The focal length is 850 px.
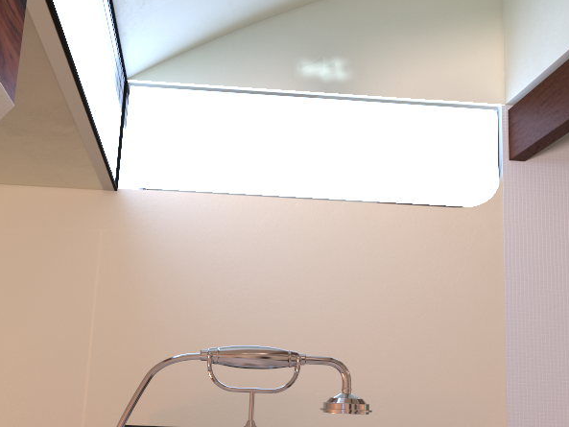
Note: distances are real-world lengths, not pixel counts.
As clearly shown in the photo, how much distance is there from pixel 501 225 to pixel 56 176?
230 cm

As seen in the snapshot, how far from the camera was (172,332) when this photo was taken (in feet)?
13.8

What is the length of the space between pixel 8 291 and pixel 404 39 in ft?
8.19

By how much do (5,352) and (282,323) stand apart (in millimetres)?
1364

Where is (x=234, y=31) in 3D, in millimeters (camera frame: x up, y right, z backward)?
(990, -272, -4625)

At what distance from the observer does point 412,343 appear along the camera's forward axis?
4317 mm

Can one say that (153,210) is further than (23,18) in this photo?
Yes

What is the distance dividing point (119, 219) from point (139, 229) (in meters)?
0.12

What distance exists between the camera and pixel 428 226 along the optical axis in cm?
446

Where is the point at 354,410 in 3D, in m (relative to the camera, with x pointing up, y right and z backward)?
(-0.27, 0.09, -1.16)

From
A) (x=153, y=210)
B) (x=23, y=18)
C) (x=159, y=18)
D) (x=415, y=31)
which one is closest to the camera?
(x=23, y=18)

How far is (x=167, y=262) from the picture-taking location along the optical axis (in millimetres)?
4264

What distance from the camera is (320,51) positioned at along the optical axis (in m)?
4.65

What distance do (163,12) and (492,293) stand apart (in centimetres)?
217

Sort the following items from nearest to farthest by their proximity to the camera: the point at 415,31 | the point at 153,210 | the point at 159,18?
1. the point at 159,18
2. the point at 153,210
3. the point at 415,31

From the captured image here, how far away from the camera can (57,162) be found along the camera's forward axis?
3.80m

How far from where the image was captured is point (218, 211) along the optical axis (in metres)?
4.36

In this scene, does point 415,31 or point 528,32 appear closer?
point 528,32

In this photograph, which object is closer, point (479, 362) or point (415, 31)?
point (479, 362)

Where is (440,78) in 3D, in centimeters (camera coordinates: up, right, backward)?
(74, 85, -469)

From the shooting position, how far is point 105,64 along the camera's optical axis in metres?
3.87

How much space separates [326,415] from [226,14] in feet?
6.83

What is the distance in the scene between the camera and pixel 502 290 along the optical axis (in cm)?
443
